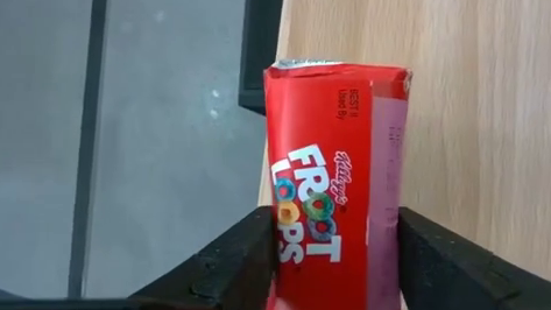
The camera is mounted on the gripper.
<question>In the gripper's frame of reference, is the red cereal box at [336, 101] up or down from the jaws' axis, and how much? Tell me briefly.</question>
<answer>Around 3.6 centimetres up, I think.</answer>
